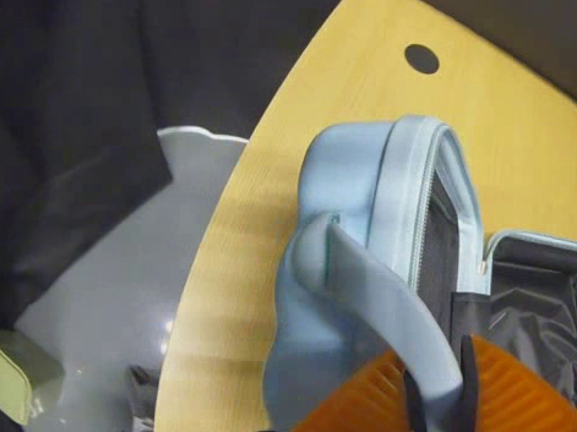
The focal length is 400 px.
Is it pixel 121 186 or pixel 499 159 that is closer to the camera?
pixel 499 159

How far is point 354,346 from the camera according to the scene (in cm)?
15.0

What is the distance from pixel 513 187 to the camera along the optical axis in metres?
0.42

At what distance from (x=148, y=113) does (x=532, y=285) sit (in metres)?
0.82

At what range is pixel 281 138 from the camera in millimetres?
366

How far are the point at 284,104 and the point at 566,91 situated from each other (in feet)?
1.59

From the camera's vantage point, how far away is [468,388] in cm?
9.7

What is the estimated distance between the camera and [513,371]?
4.03 inches

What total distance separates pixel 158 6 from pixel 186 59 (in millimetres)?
174

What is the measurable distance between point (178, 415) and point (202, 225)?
0.79 metres

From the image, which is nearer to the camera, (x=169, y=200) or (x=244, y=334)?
(x=244, y=334)

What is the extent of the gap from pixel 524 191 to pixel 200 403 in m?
0.45

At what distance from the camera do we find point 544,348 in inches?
12.88

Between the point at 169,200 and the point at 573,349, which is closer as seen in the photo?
the point at 573,349

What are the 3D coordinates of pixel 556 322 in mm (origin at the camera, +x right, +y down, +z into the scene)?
(274, 142, 336)

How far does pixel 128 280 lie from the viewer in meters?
0.94

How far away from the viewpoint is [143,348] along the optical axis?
0.90 m

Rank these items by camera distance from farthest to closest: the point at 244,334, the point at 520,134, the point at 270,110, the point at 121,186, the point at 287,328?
the point at 121,186 > the point at 520,134 > the point at 270,110 > the point at 244,334 > the point at 287,328

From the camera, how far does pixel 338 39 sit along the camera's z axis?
0.42 metres

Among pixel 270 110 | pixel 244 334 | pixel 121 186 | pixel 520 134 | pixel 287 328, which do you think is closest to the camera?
pixel 287 328

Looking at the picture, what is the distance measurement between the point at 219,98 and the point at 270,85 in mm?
164

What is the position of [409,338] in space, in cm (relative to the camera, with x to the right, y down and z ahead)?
(3.4, 4.3, 11.0)

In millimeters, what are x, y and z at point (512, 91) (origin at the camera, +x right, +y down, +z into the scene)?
(318, -212, 477)
